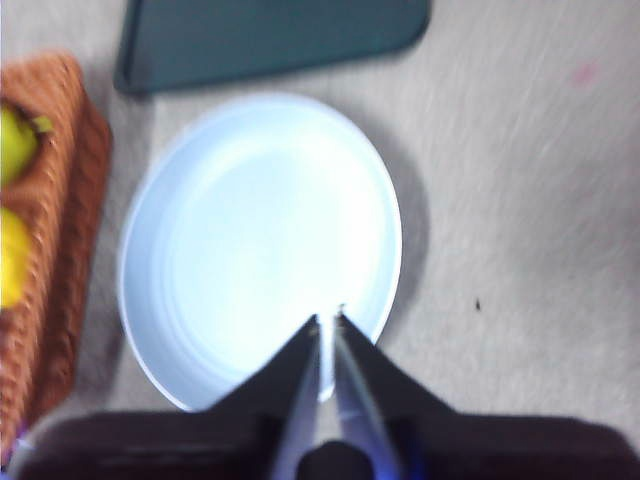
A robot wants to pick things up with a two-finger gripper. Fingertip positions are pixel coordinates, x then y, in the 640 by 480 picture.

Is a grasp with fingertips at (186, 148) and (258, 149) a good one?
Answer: No

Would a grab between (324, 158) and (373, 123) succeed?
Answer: Yes

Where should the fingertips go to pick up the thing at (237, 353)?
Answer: [[210, 112], [231, 187]]

